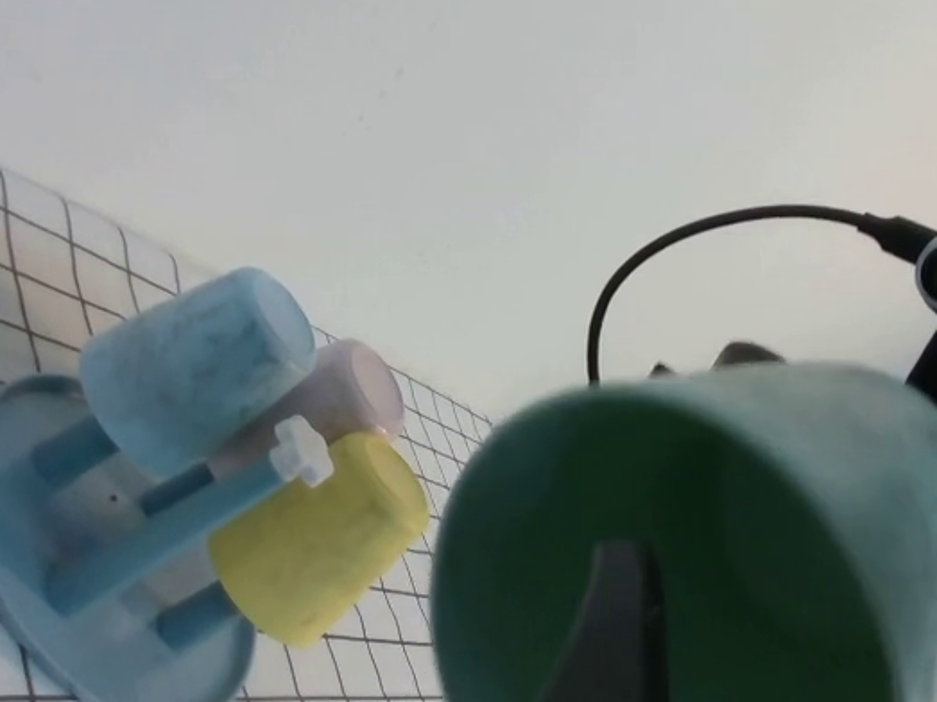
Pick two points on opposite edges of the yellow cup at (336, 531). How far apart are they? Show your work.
Actual span ≈ 10.0 cm
Endpoints: (238, 606), (413, 474)
Span in the image = √((413 − 238)² + (606 − 474)²) = 219 px
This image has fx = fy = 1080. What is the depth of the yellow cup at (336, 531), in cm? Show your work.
Depth = focal length × actual span ÷ span in the image = 1080 × 10.0 ÷ 219 = 49.3 cm
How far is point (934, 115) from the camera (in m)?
1.016
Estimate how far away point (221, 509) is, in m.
0.470
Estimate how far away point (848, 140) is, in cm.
99.8
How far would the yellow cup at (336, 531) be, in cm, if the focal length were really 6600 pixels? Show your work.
Depth = focal length × actual span ÷ span in the image = 6600 × 10.0 ÷ 219 = 301.4 cm
